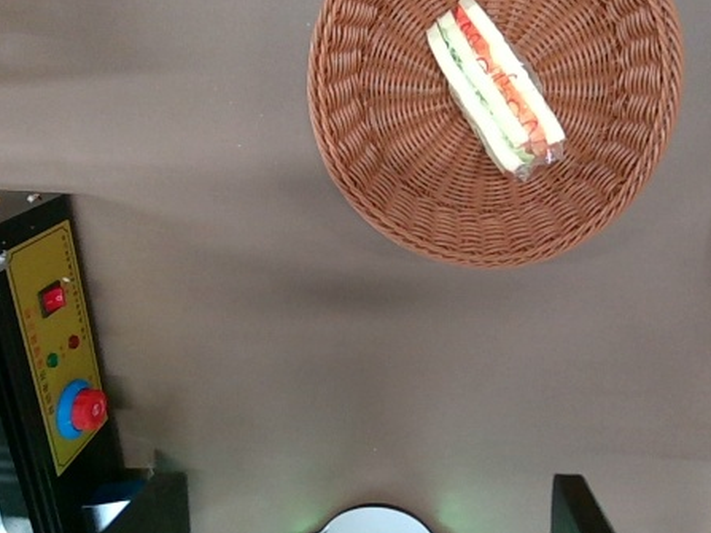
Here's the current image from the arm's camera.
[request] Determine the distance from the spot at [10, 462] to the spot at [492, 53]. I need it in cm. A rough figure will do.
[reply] 55 cm
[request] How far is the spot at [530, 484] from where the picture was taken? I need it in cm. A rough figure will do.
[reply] 68 cm
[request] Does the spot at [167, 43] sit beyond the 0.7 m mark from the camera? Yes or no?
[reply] No
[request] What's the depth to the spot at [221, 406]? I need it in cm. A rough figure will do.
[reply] 70 cm
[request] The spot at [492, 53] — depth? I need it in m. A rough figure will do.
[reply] 0.45 m
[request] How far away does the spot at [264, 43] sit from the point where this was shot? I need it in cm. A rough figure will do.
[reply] 55 cm
